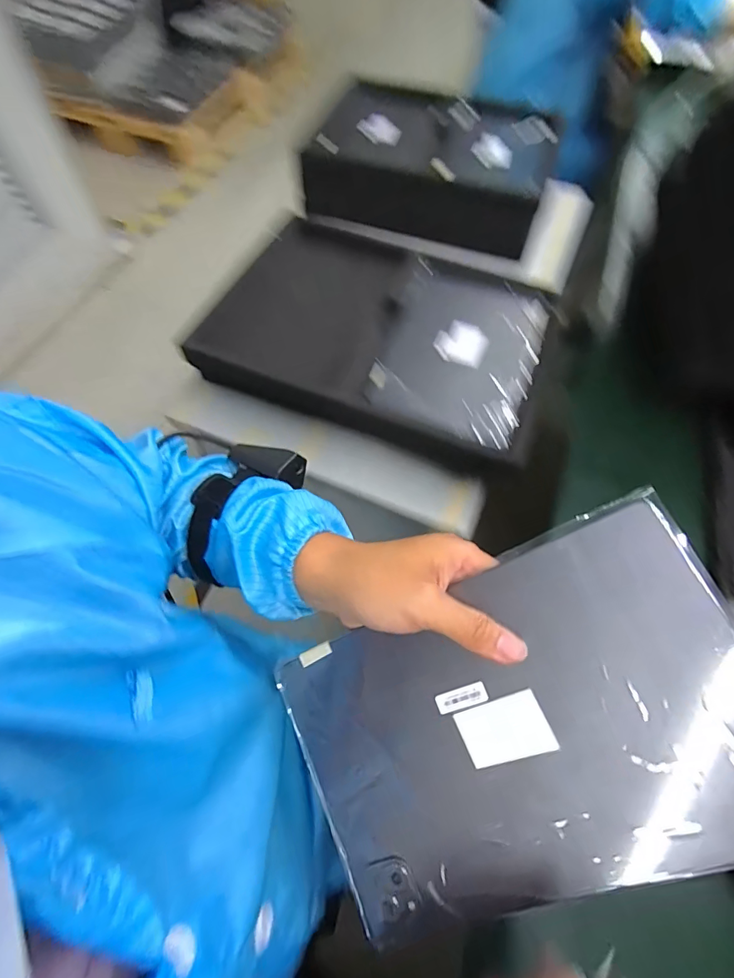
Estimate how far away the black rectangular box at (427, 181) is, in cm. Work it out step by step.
Endpoints: (302, 146), (541, 198)
Actual span ≈ 45.2 cm
Span in the image = sqrt((541 - 302)^2 + (198 - 146)^2) = 245 px
Focal length ≈ 440 px
Depth = focal length * actual span / span in the image = 440 * 45.2 / 245 = 81.2 cm
